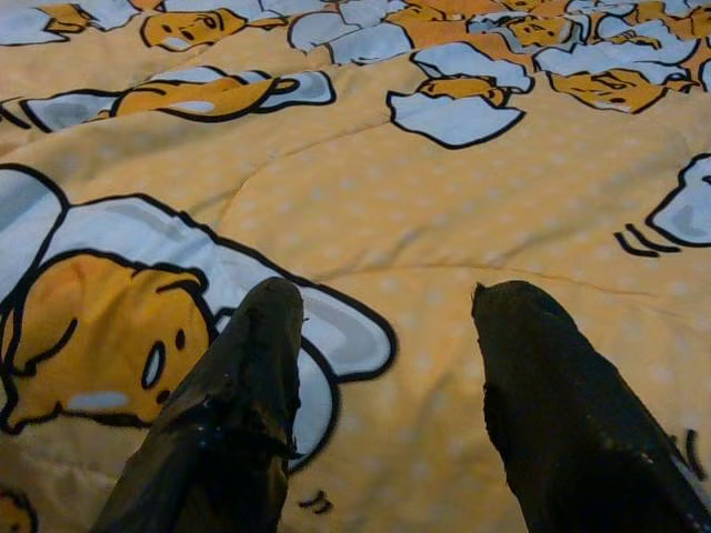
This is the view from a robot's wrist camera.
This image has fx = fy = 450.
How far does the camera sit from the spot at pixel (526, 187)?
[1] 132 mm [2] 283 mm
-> [2] 283 mm
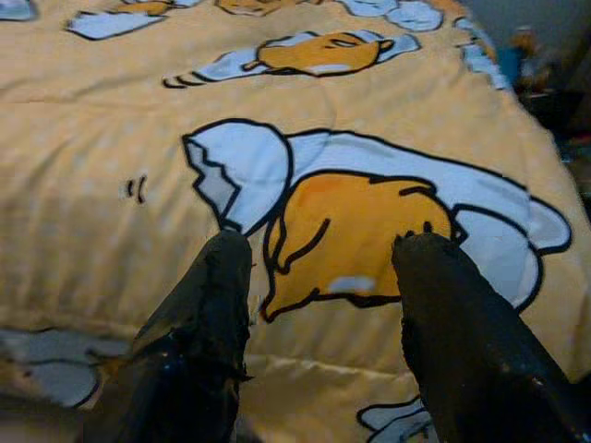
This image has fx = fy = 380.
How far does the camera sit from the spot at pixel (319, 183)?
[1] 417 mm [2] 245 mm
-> [2] 245 mm
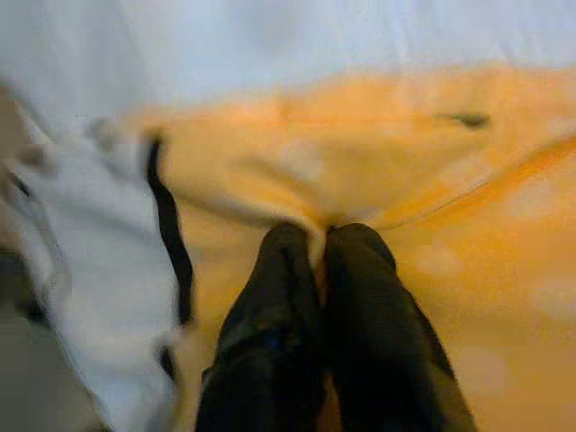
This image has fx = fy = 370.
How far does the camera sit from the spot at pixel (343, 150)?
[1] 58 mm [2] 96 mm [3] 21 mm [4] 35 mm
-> [2] 96 mm
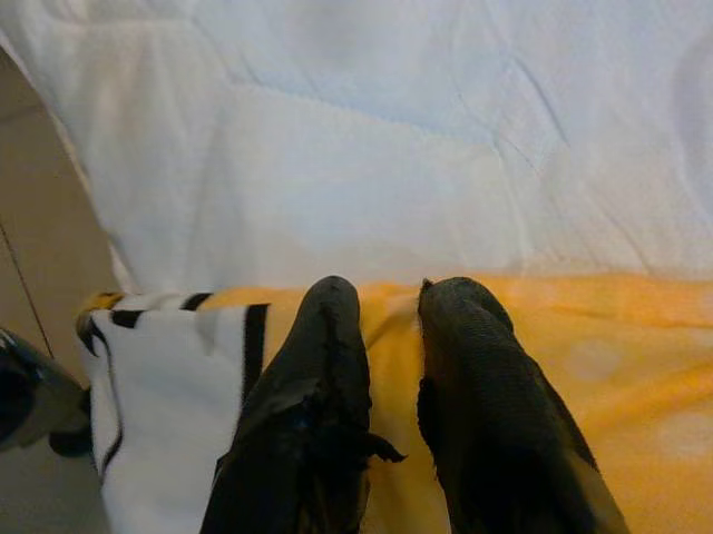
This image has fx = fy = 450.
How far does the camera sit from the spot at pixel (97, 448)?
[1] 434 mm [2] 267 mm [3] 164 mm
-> [3] 164 mm
